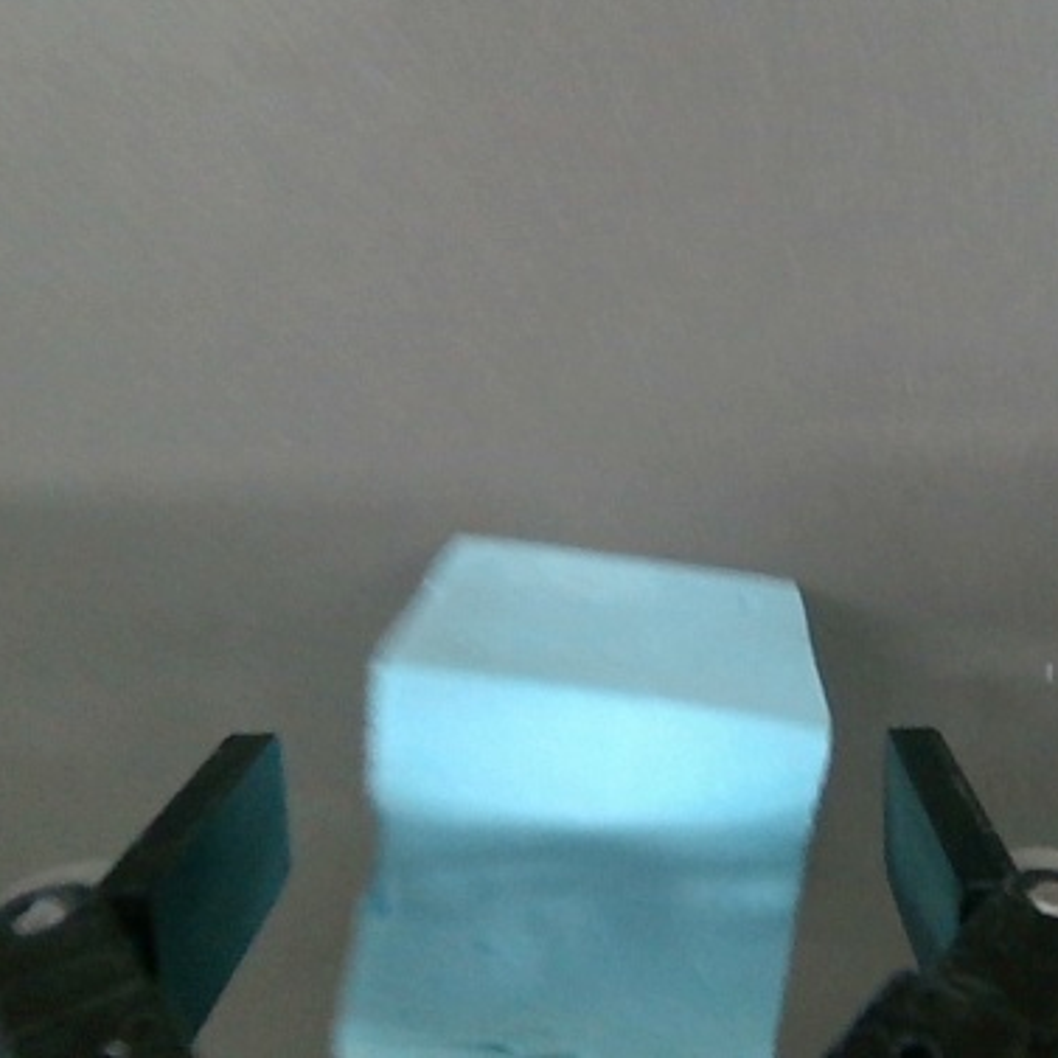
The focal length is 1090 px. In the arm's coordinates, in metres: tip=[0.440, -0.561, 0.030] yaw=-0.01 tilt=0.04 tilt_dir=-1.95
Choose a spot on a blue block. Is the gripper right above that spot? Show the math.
Blue block: pixel (596, 789)
Where the gripper would land: (588, 807)
Error right in the picture: about 0.003 m
Error up in the picture: about 0.012 m
Picture right, in the arm's axes = (cos(yaw), sin(yaw)) = (cos(-0.01), sin(-0.01)) = (1.000, -0.010)
Picture up, in the arm's axes = (-sin(yaw), cos(yaw)) = (0.010, 1.000)
Move = error right * picture right + error up * picture up = 0.003 * (1.000, -0.010) + 0.012 * (0.010, 1.000) = (0.003, 0.012) m
New position = tip + move = (0.440, -0.561) + (0.003, 0.012) = (0.443, -0.549) m
Distance to move = sqrt(0.003^2 + 0.012^2) = 0.012 m
Lined up (within 0.02 m)? 0.012 < 0.02, so yes
